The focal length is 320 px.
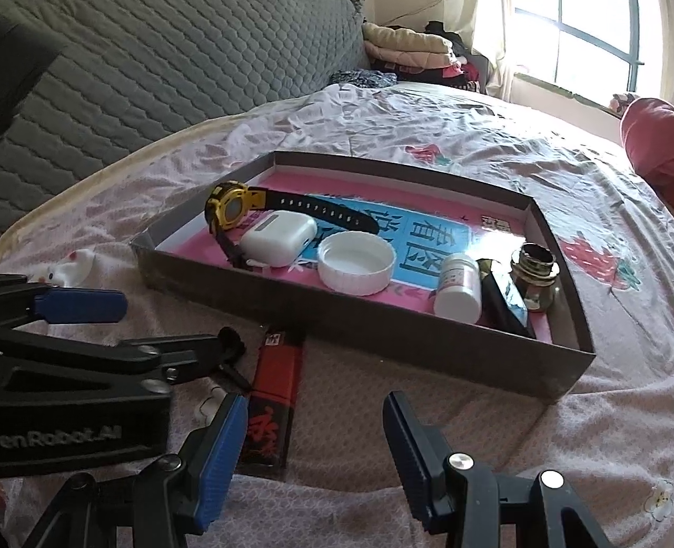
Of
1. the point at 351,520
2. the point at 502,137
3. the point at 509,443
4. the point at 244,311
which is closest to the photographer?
the point at 351,520

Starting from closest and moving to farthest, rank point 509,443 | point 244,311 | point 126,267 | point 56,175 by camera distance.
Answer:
point 509,443 < point 244,311 < point 126,267 < point 56,175

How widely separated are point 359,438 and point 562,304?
0.16m

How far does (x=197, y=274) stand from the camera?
0.18 meters

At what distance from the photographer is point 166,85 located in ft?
1.83

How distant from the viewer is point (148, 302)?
19.0 cm

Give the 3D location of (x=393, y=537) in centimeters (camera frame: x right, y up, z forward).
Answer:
(2.6, -10.6, 9.8)

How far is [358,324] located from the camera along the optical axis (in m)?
0.16

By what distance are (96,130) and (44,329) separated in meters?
0.48

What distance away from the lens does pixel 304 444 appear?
0.13 meters

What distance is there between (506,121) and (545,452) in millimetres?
872

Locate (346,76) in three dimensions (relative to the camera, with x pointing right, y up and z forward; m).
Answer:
(0.051, 0.846, 1.192)

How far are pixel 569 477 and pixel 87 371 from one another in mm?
190

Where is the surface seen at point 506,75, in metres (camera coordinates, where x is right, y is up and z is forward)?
(1.335, 1.600, 1.936)

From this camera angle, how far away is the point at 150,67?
503 millimetres

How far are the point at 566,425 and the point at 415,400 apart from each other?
0.294 ft

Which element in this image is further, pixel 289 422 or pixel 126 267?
pixel 126 267

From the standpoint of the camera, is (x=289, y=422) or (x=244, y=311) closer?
(x=289, y=422)

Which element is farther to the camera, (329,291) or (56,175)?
(56,175)

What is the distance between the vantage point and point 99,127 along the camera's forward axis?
44.1 cm

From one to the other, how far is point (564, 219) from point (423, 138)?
10.64 inches

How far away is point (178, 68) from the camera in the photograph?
570 millimetres

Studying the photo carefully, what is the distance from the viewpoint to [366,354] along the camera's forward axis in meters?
0.17
